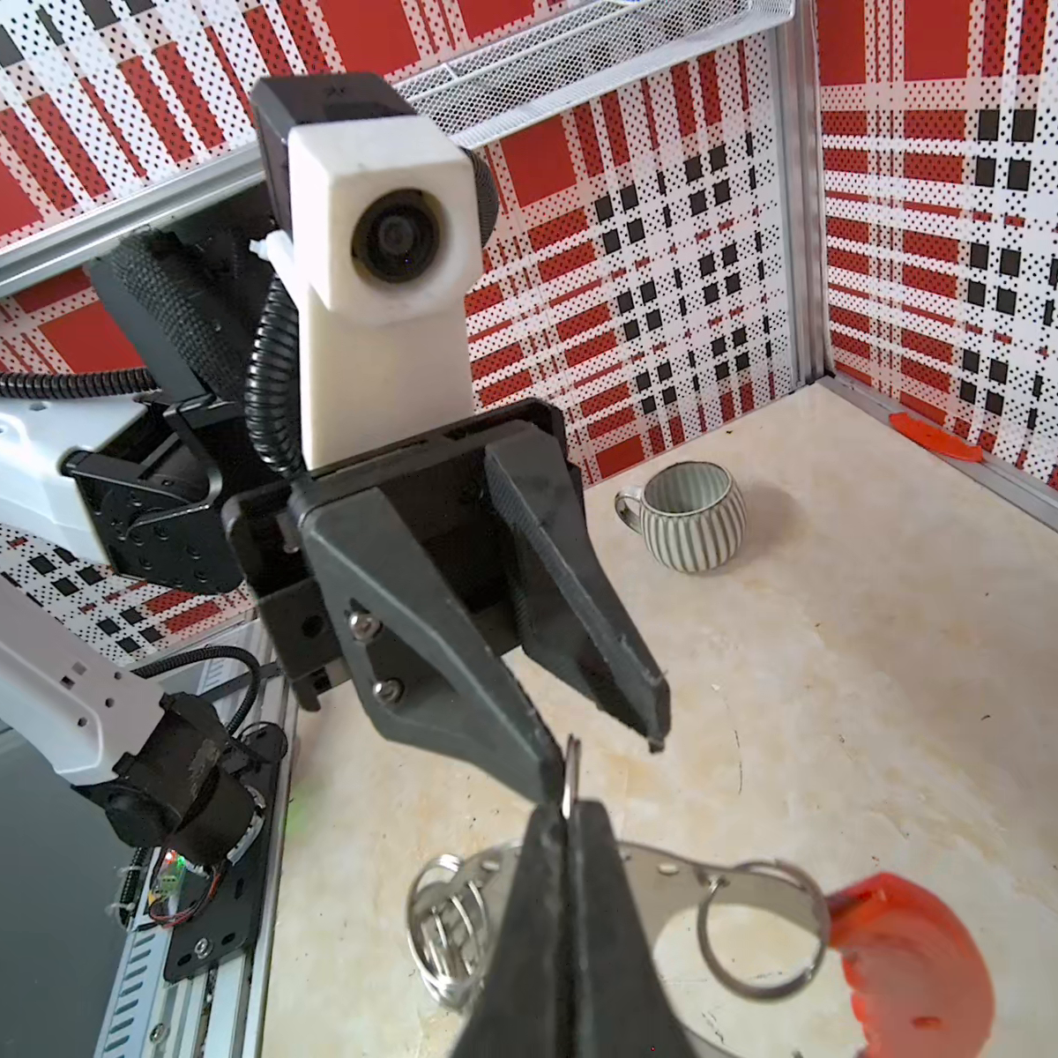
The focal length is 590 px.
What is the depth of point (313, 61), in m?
0.525
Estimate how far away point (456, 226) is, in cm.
12.9
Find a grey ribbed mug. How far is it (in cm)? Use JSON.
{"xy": [694, 518], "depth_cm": 53.7}
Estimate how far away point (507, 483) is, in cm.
15.5
